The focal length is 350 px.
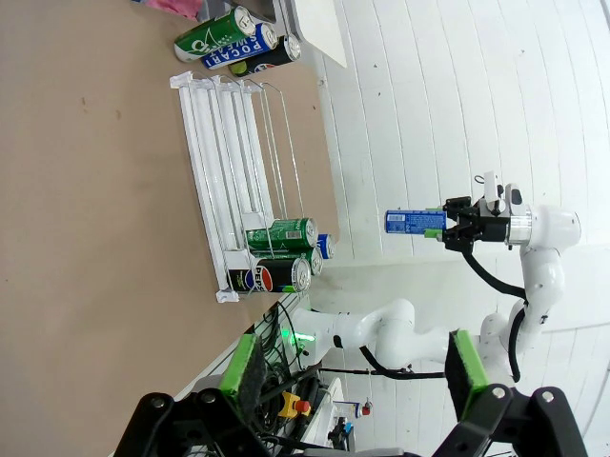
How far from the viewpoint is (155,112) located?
453mm

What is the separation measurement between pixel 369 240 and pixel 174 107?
1.722 meters

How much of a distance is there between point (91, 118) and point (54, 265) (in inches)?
7.12

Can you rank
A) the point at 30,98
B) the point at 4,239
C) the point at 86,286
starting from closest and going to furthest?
the point at 4,239, the point at 30,98, the point at 86,286

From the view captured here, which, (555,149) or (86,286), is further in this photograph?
(555,149)

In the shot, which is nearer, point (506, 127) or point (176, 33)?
point (176, 33)

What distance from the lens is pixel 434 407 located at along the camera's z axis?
2.062 metres

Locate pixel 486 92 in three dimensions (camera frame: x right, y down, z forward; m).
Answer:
(1.000, -0.762, 1.597)

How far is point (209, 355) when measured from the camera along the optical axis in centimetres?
53.4

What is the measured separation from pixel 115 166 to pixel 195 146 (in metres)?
0.157

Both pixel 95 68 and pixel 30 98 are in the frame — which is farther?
pixel 95 68

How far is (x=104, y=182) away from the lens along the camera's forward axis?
37.4 centimetres

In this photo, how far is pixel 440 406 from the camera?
6.697 ft

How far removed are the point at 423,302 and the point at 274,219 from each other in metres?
1.514

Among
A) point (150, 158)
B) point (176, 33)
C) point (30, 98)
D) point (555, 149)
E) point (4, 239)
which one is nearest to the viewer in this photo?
point (4, 239)

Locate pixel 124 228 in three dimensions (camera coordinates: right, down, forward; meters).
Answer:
(-0.229, -0.005, 0.402)

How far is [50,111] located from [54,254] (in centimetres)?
16.1

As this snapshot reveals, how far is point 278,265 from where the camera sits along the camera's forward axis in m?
0.532

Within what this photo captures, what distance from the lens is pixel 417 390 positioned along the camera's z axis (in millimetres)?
2085

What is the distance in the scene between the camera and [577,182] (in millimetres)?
1480

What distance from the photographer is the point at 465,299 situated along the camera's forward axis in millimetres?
1847

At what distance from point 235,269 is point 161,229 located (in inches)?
5.98

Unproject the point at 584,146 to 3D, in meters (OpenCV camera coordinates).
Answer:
(1.563, -0.479, 1.418)
